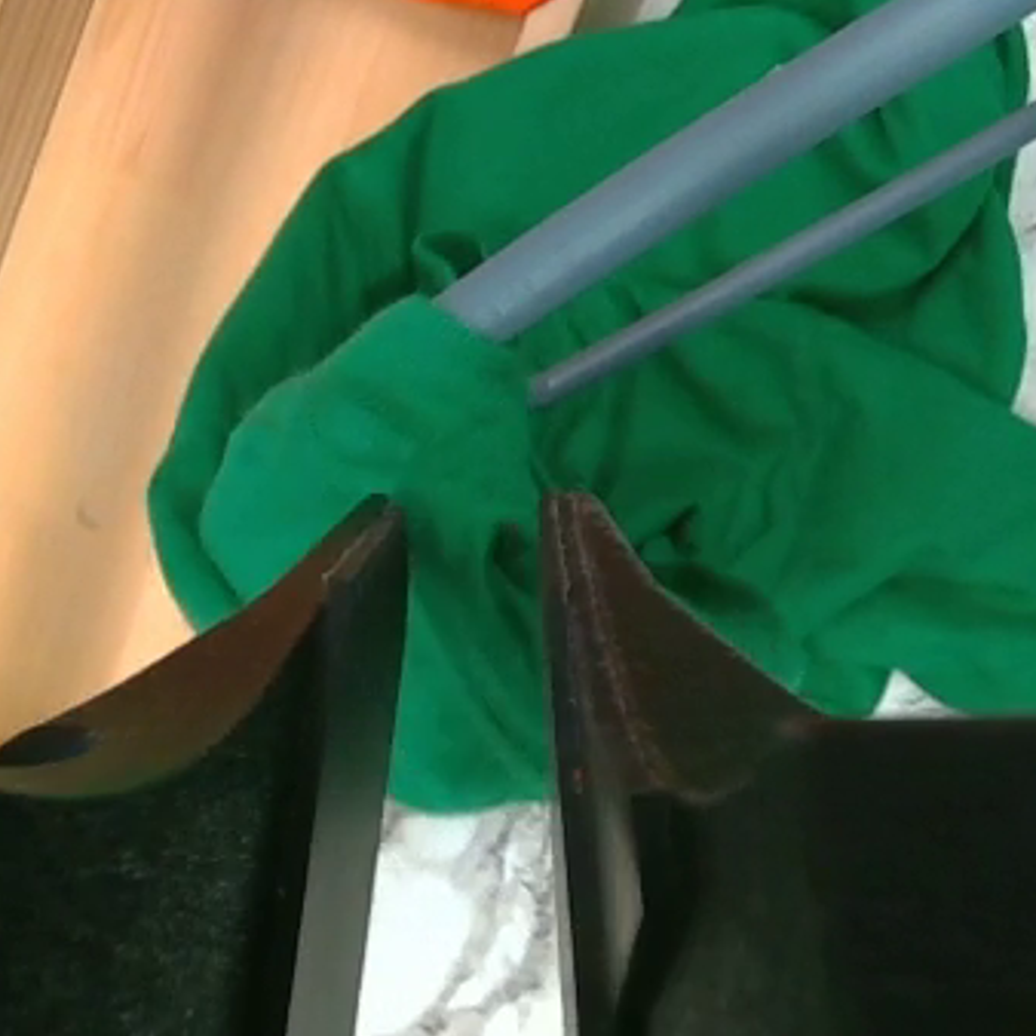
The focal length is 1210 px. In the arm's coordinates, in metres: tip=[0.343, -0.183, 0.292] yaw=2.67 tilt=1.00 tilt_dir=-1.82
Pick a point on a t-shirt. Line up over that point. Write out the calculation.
T-shirt: pixel (826, 449)
Spot straight below the gripper: (760, 491)
Gap right in the image: about 0.020 m
Gap up in the image: about 0.013 m
Image right, in the arm's axes = (cos(yaw), sin(yaw)) = (cos(2.67), sin(2.67)) = (-0.891, 0.454)
Image up, in the arm's axes = (-sin(yaw), cos(yaw)) = (-0.454, -0.891)
Move = gap right * image right + gap up * image up = 0.020 * (-0.891, 0.454) + 0.013 * (-0.454, -0.891) = (-0.024, -0.003) m
Goal = tip + move = (0.343, -0.183) + (-0.024, -0.003) = (0.319, -0.186) m
Distance to move = sqrt((-0.024)^2 + (-0.003)^2) = 0.024 m
Lined up already (within 0.02 m)? 0.024 >= 0.02, so no
